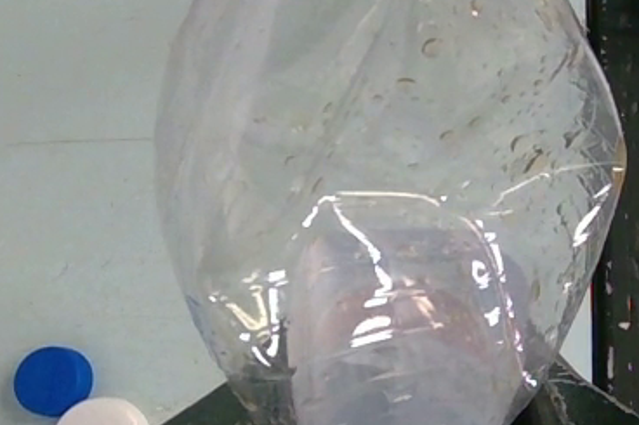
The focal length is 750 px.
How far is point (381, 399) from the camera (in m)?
0.086
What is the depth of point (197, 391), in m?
0.328
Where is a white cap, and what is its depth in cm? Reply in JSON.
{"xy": [105, 422], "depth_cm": 31.6}
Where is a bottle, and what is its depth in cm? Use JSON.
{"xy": [391, 146], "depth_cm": 8.4}
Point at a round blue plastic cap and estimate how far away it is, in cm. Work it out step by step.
Location: (54, 372)
Endpoints: (14, 382), (91, 382)
Span in the image = 91 - 14 = 77 px
Actual span ≈ 3.2 cm
Depth = focal length * actual span / span in the image = 750 * 3.2 / 77 = 31.2 cm
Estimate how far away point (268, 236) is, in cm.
8.0
